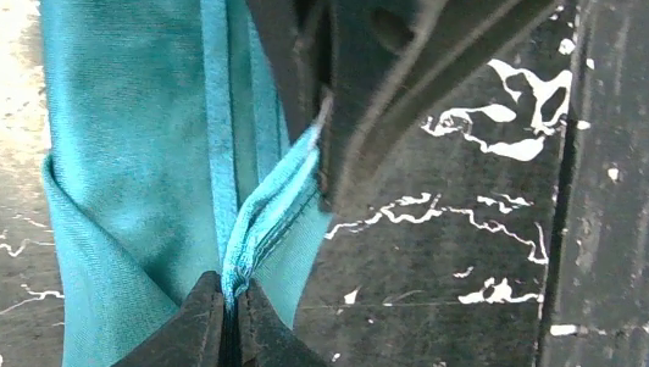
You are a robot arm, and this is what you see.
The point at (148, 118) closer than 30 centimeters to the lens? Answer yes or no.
Yes
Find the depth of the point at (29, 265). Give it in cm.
~16.8 centimeters
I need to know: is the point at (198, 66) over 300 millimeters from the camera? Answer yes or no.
No
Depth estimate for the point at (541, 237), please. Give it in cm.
~25.4 centimeters
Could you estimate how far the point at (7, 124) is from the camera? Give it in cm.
~16.2 centimeters
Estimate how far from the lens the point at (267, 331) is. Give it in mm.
~98 millimeters
